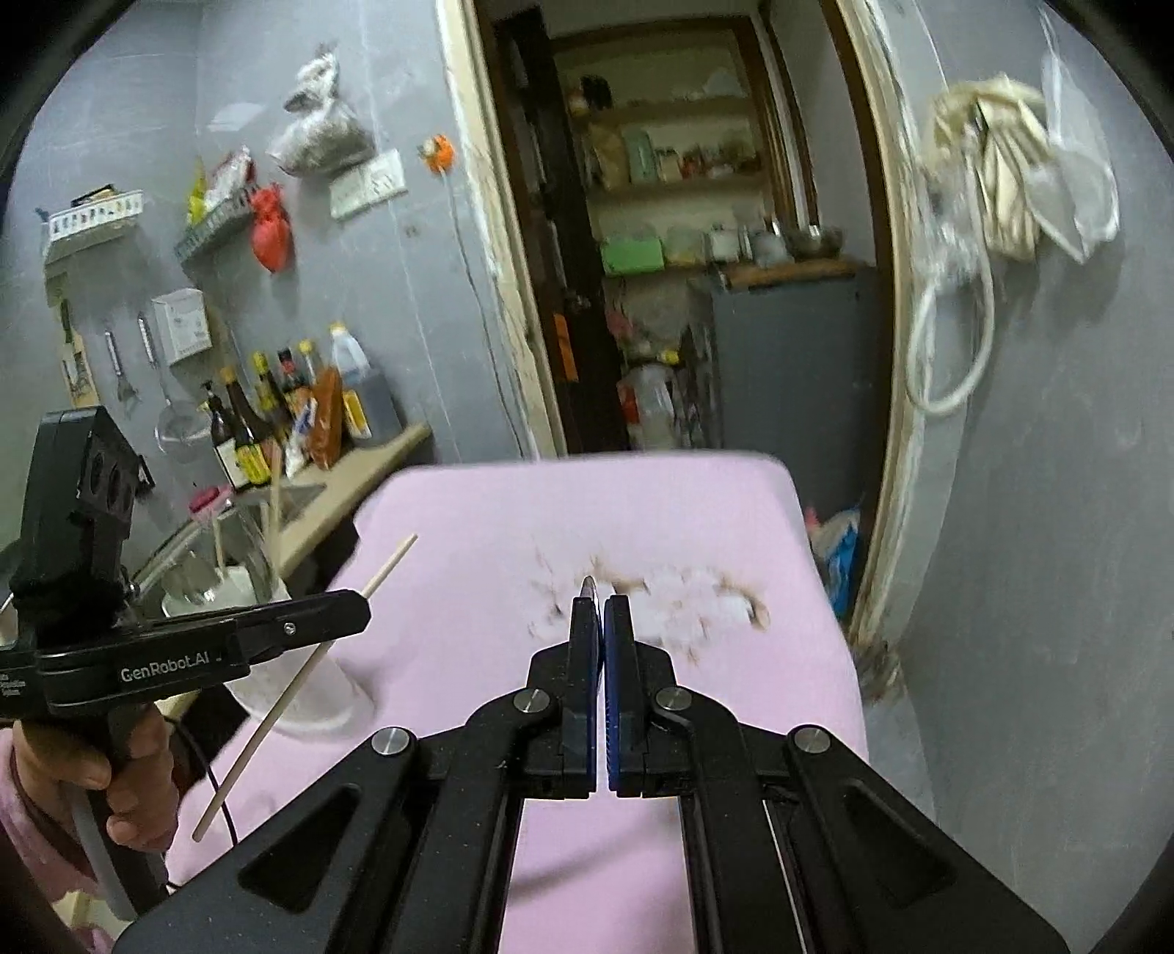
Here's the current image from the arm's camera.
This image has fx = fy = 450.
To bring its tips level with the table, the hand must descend 16.6 cm.
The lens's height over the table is 26.1 cm.
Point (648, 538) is 0.0 cm above the table.
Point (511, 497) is 2.2 cm above the table.
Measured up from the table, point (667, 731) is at 18.4 cm.
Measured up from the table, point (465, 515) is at 2.1 cm.
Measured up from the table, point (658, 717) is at 18.5 cm.
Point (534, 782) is 18.9 cm above the table.
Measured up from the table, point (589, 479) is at 2.1 cm.
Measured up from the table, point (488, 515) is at 1.6 cm.
